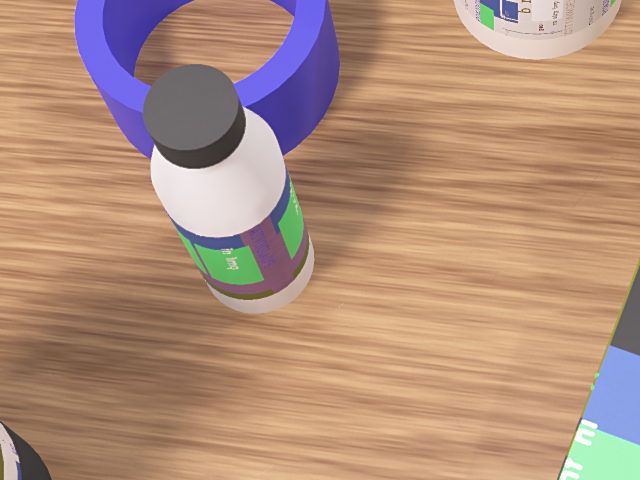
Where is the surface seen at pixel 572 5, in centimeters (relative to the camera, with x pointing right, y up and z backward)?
(9.6, 8.9, -51.5)

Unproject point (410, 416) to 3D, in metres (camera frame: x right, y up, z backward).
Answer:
(0.033, -0.064, -0.496)

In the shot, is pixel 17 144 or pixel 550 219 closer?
pixel 550 219

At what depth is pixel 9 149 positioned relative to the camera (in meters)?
0.563

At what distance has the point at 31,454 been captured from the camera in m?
0.491

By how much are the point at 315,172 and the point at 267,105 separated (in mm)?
44

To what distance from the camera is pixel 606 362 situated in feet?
1.400

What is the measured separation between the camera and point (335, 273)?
20.56 inches

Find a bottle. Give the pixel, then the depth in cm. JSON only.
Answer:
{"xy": [227, 190], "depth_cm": 43.2}

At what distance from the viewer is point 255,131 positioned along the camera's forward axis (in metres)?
0.435

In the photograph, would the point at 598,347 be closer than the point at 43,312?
Yes

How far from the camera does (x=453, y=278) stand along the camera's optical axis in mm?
515

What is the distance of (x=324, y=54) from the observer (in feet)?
1.722

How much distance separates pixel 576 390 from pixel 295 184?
0.137 meters

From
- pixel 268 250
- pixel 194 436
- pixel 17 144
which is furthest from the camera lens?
pixel 17 144

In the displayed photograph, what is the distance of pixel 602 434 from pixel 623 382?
0.018 meters

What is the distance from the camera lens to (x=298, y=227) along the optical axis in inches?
19.19

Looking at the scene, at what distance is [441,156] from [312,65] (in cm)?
6.4
